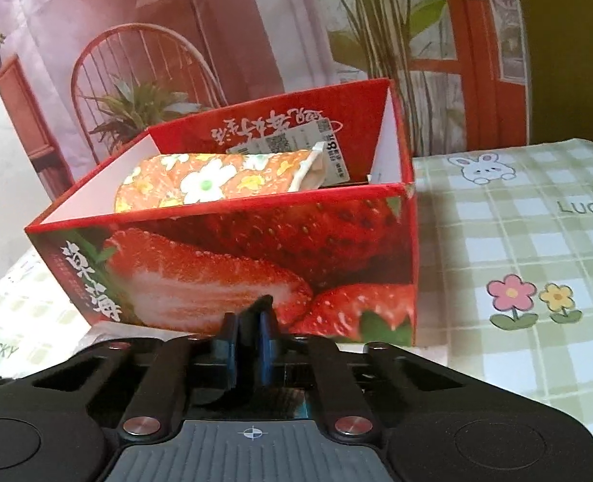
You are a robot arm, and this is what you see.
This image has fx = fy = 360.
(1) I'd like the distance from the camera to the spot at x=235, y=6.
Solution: The depth is 479 millimetres.
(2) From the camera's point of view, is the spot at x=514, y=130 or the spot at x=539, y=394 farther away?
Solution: The spot at x=514, y=130 sits farther back.
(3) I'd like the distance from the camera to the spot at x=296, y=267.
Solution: Somewhere near 199 millimetres.
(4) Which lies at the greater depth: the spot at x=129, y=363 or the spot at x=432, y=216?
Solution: The spot at x=432, y=216, it's more distant.
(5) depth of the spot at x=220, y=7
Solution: 485 millimetres from the camera.
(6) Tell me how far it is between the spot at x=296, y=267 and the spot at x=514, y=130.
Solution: 467 millimetres
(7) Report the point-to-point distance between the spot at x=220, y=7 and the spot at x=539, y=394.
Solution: About 625 millimetres apart.
